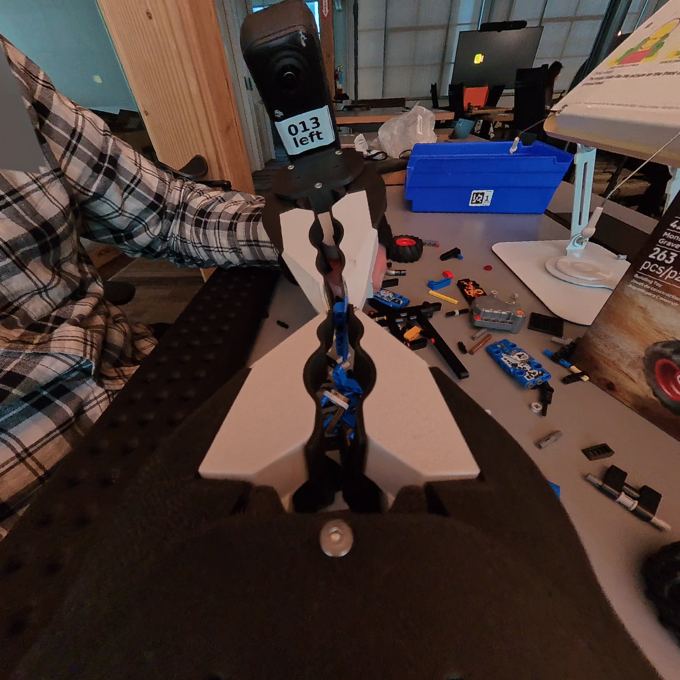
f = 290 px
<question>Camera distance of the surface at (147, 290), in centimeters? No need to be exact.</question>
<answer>185</answer>
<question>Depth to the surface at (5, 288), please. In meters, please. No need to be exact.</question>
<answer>0.23</answer>
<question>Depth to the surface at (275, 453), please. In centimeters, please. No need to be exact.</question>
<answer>7</answer>
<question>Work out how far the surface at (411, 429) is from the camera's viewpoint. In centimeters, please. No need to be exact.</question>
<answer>7</answer>
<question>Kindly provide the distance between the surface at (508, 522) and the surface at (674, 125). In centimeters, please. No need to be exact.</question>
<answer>35</answer>
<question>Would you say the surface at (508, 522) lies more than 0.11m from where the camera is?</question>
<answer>no</answer>
